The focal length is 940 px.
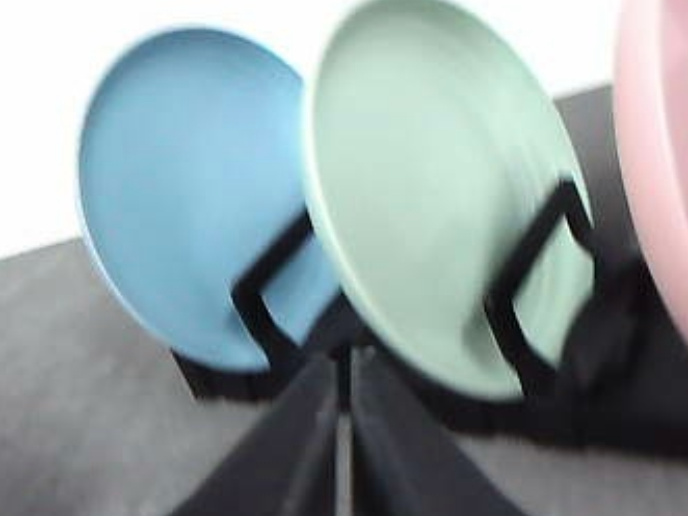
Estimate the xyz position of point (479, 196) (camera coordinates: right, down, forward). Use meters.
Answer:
(0.072, -0.032, 0.496)

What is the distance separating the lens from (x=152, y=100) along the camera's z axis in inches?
21.16

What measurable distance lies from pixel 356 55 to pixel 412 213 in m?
0.081

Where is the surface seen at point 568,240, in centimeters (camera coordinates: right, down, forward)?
(12.0, -1.0, 50.4)

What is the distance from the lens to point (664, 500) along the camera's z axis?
0.393 metres

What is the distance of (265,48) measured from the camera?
576 mm

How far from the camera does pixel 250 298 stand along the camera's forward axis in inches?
20.36

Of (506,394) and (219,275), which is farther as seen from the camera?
(219,275)

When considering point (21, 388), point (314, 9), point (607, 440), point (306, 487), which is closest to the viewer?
point (306, 487)

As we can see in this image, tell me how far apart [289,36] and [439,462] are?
0.702m

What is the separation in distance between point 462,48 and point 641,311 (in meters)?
0.164

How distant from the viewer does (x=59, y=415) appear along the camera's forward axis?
621mm

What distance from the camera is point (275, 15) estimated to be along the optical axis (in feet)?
2.487

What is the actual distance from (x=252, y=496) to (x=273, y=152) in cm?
51.5

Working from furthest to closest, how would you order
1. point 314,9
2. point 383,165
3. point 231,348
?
point 314,9, point 231,348, point 383,165

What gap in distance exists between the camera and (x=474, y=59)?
1.636ft

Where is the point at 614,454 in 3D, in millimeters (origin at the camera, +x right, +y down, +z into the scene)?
(118, 85, 423)

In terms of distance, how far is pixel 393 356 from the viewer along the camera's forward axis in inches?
20.35

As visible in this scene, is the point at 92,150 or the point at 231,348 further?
the point at 231,348

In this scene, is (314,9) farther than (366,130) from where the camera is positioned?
Yes

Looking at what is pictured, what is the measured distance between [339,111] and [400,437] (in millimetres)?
332

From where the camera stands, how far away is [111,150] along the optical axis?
0.510 metres

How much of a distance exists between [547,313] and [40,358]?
0.388 m
